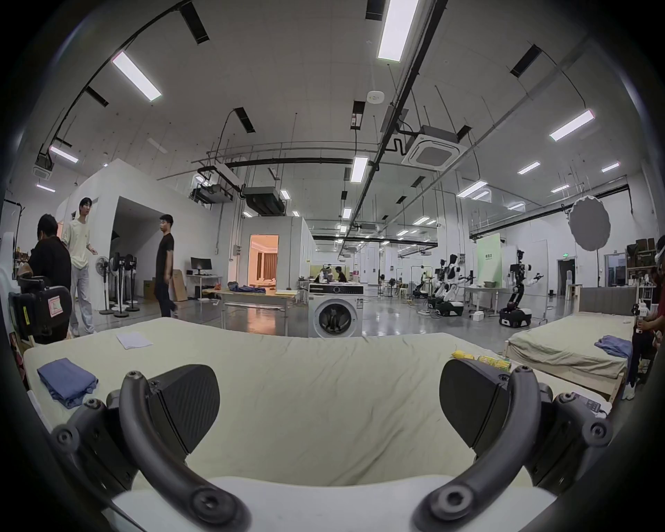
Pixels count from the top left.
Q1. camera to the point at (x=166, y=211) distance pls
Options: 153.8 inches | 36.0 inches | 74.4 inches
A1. 153.8 inches

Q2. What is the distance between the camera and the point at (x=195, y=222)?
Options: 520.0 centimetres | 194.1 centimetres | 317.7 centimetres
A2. 520.0 centimetres

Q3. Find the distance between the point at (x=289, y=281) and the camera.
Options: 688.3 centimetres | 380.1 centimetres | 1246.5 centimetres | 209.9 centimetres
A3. 688.3 centimetres

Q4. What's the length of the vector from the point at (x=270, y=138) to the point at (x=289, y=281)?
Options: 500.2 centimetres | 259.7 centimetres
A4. 500.2 centimetres

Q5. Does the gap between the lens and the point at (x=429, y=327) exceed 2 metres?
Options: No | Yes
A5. Yes

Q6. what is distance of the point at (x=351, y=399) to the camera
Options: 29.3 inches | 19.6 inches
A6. 19.6 inches

